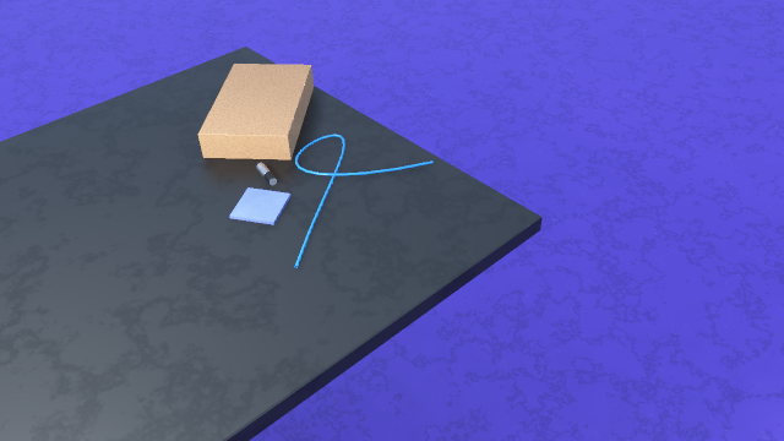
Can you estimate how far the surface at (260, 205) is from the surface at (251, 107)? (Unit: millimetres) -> 221 mm
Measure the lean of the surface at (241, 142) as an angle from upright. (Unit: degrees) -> 0°
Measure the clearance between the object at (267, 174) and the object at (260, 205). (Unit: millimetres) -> 15 mm
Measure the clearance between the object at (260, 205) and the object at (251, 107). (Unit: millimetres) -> 82 mm
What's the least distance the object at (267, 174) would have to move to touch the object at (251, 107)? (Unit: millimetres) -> 25 mm
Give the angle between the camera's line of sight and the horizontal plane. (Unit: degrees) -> 40°
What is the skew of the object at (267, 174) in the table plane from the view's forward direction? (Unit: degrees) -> 31°
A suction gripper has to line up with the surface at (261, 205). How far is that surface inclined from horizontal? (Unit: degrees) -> 0°
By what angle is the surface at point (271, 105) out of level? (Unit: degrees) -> 0°
